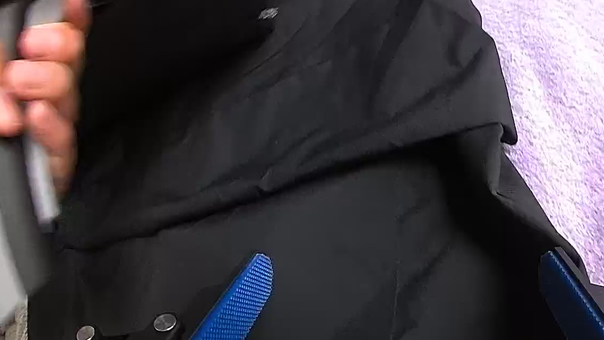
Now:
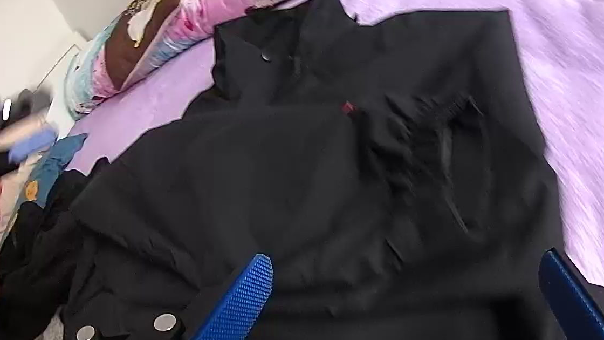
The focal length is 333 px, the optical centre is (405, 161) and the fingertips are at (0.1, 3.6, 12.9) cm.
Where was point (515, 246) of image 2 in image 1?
[453, 94]
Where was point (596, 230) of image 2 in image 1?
[541, 90]
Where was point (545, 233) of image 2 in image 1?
[481, 78]
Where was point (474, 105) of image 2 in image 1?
[413, 5]
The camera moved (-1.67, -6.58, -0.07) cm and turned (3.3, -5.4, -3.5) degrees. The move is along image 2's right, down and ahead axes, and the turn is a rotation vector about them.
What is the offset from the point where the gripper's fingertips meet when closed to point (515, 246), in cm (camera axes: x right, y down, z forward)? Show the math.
In image 1: (453, 94)
Lens distortion: small
Without the rotation = (453, 94) rotated by (-3.3, 5.4, 3.5) degrees = (488, 117)
Parallax in y = 117 - 246 = -129 px
Pixels from centre = 117 - 161 = -44 px
Depth = (focal length * move down - pixels from centre * move ahead) / parallax = (333 * (-6.58) - (-44) * (-0.07)) / (-129) = (-2191.14 - 3.08) / (-129) = -2194.22 / (-129) = 17.0 cm
Right of the camera ~ 6.0 cm
Down from the camera ~ 4.6 cm
Offset = (right, down, depth) - fingertips = (6.0, 4.6, 17.0) - (0.1, 3.6, 12.9) = (5.9, 1.0, 4.1) cm
Between the fingers? no
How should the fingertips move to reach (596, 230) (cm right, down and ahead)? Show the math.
In image 1: (541, 90)
Lens distortion: too large to triangulate
Depth ~ 16.7 cm
Right of the camera ~ 11.1 cm
Down from the camera ~ 4.0 cm
Offset = (right, down, depth) - fingertips = (11.1, 4.0, 16.7) - (0.1, 3.6, 12.9) = (11.0, 0.4, 3.8) cm
Between the fingers? no
